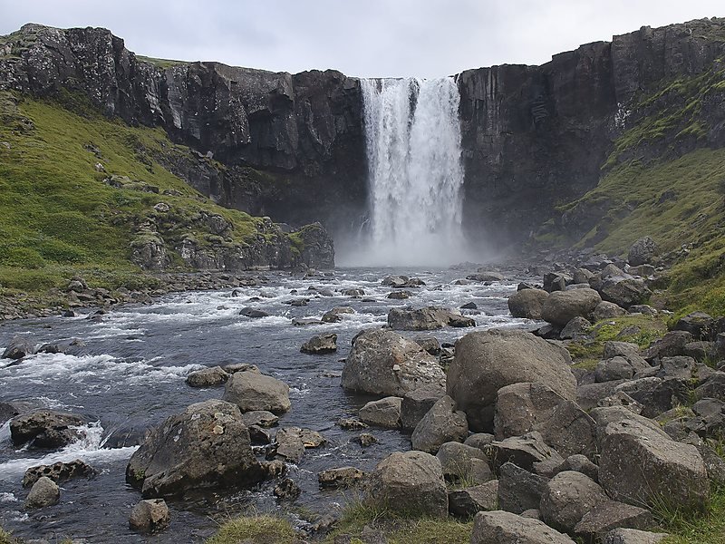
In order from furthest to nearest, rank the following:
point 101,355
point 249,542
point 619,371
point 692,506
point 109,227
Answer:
point 109,227, point 101,355, point 619,371, point 249,542, point 692,506

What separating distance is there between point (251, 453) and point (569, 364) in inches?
413

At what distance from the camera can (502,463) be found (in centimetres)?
920

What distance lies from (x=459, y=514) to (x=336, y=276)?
61.5m

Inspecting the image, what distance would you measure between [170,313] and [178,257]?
91.9 feet

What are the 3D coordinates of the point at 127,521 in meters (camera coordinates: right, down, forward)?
(-4.25, 4.51, 9.72)

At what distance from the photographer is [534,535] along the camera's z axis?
5.80 meters

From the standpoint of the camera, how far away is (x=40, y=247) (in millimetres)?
54156

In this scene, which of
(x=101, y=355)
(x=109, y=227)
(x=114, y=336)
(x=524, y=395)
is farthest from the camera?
(x=109, y=227)

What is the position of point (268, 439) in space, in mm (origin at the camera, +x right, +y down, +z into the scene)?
(-2340, 4171, 13414)

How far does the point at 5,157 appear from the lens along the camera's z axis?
72750 mm

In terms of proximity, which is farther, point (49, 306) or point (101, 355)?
point (49, 306)

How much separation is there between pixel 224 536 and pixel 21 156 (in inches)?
3247

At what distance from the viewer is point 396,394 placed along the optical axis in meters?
16.7

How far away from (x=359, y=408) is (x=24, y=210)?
199ft

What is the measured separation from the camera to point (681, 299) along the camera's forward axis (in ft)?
73.6

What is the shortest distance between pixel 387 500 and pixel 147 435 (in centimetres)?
824

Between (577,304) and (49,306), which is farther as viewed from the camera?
(49,306)

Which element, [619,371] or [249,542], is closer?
[249,542]

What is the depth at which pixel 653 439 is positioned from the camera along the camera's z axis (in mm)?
6918

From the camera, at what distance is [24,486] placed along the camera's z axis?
11.2 m

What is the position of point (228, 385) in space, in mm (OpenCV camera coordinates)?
(-4086, 3476, 16438)

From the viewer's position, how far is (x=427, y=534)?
7258 millimetres
